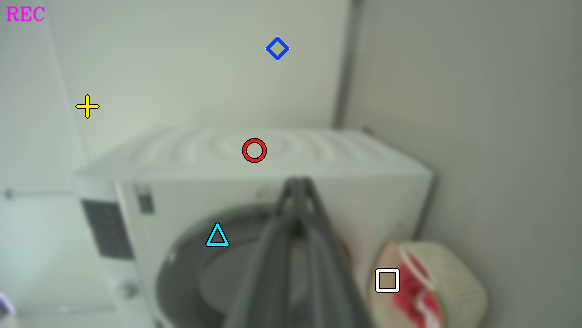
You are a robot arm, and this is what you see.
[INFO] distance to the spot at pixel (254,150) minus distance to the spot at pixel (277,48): -29.4 cm
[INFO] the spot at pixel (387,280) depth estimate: 58.8 cm
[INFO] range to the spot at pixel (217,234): 48.2 cm
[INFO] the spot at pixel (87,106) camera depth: 92.0 cm
